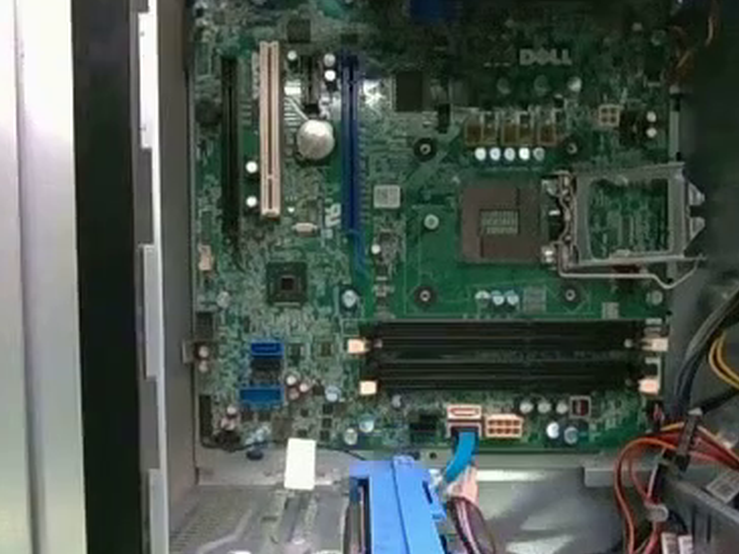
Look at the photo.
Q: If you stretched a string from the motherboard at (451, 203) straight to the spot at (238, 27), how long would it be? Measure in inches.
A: 5.6
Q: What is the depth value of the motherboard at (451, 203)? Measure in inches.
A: 16.6
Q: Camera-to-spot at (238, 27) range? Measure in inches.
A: 16.7
